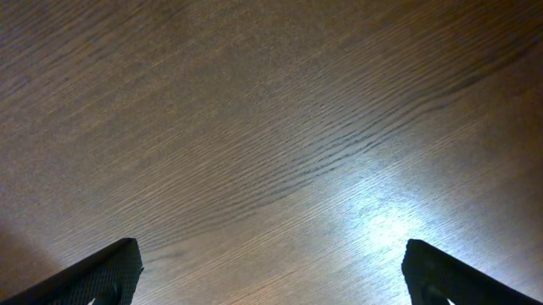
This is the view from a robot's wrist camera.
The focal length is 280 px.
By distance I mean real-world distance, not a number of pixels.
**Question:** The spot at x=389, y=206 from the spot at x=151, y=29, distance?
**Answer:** 25.2 cm.

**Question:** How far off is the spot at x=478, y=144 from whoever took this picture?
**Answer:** 24.9 cm.

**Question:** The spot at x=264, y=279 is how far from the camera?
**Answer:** 27.2 cm.

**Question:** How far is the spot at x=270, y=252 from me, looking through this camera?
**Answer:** 26.3 cm.

